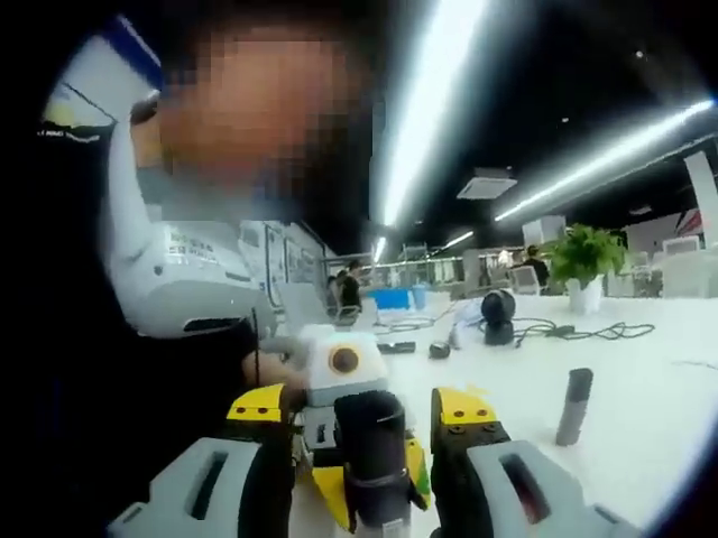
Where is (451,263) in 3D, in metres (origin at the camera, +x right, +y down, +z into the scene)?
(1.886, -0.315, 5.332)

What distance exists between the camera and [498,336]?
0.542 m

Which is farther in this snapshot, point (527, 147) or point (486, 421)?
point (527, 147)

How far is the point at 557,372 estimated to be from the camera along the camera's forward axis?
0.291 m

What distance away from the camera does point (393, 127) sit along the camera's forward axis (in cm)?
227.3

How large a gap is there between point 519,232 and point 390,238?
118.80 inches

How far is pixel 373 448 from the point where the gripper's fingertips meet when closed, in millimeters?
50

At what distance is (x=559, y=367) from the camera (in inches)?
12.11

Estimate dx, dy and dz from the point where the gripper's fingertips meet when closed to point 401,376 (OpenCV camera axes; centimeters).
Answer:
(4.9, 14.0, 31.2)

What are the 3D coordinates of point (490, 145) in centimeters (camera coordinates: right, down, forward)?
(161.6, -178.5, 253.9)

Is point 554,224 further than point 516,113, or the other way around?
point 554,224

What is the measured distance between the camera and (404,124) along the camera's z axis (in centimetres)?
222.1

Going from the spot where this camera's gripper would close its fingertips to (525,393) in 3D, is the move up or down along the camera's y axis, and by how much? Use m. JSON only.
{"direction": "down", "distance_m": 0.116}

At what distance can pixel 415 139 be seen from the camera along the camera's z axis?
8.068 feet

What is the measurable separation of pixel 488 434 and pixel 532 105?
3034mm

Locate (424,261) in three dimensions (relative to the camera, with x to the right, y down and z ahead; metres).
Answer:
(1.263, -0.369, 5.477)

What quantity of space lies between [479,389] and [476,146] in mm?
3273

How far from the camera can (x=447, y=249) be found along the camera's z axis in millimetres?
5382

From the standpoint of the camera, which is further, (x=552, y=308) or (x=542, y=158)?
(x=542, y=158)

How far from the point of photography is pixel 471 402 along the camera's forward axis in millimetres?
86

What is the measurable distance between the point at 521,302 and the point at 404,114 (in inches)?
83.38

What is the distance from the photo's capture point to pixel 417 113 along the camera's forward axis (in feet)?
6.609

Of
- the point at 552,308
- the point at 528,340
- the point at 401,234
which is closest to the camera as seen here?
the point at 528,340

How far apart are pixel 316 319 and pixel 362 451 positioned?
1430 millimetres

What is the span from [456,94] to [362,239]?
406.0cm

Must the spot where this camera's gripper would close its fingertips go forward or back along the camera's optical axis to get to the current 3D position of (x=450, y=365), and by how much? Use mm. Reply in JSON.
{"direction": "forward", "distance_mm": 325}

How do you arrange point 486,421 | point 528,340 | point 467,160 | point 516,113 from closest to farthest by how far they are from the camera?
point 486,421, point 528,340, point 516,113, point 467,160
